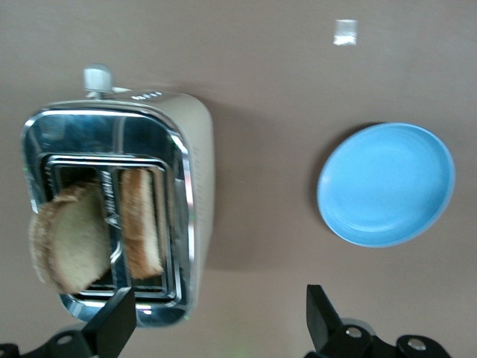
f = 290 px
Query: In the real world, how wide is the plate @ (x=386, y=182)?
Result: 20.2 centimetres
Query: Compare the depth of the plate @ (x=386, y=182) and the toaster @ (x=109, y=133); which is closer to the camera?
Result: the toaster
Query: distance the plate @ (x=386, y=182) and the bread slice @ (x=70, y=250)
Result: 42.4 centimetres
